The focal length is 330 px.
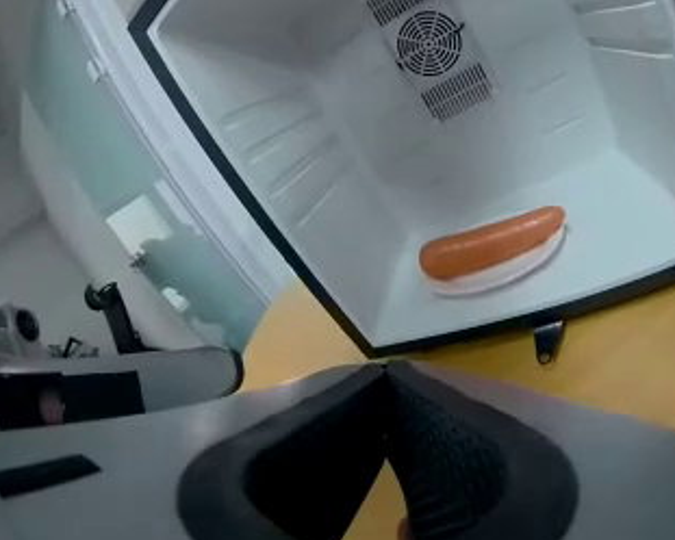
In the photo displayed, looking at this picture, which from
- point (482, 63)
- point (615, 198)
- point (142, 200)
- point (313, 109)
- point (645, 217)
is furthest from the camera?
point (142, 200)

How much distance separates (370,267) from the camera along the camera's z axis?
414mm

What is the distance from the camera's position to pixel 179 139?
1.190 m

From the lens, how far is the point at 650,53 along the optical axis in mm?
141

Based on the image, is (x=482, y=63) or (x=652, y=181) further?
(x=482, y=63)

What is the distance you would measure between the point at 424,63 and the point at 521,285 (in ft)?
0.956

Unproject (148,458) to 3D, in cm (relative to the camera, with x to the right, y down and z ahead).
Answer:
(-3.9, 3.9, 6.2)

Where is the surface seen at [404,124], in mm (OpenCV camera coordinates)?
(89, -196, 407)

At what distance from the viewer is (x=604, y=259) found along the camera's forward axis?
9.66 inches

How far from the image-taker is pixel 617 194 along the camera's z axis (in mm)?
276

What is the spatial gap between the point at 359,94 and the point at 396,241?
0.720ft

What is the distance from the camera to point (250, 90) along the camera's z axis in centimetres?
32.1

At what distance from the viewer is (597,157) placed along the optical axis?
330 mm

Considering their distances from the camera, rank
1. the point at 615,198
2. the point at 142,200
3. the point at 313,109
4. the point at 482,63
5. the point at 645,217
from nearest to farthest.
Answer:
the point at 645,217
the point at 615,198
the point at 482,63
the point at 313,109
the point at 142,200

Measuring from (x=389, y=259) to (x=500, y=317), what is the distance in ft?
0.611

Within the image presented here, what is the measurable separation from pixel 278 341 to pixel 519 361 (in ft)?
1.528

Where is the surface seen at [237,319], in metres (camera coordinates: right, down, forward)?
(-0.494, 0.253, 1.656)

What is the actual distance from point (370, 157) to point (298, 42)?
0.194m

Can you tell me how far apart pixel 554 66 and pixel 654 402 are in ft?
1.215

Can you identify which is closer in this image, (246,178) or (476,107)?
(246,178)

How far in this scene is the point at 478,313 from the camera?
0.317 m

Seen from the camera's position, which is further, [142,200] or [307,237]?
[142,200]

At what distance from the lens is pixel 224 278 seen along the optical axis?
1.482 meters
